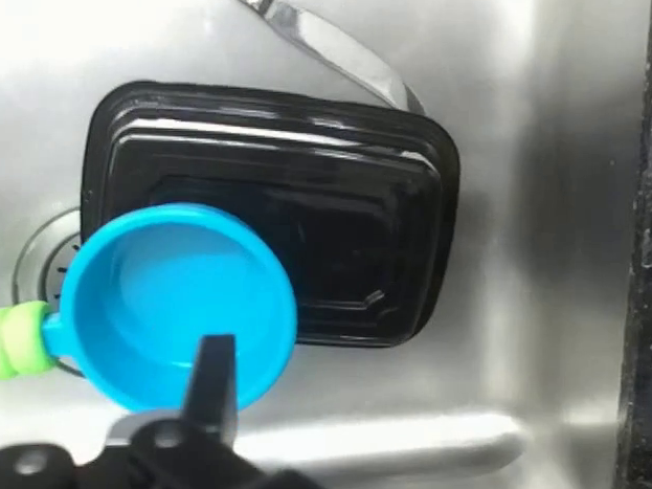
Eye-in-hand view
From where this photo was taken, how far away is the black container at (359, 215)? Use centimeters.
I'd estimate 42.9 cm.

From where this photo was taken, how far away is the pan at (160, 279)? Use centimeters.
I'd estimate 40.6 cm.

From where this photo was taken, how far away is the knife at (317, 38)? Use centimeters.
I'd estimate 44.0 cm.

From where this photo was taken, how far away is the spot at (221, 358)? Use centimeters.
I'd estimate 14.2 cm.

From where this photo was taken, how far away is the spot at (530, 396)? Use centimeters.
I'd estimate 49.0 cm.

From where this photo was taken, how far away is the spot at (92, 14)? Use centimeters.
I'd estimate 42.6 cm.

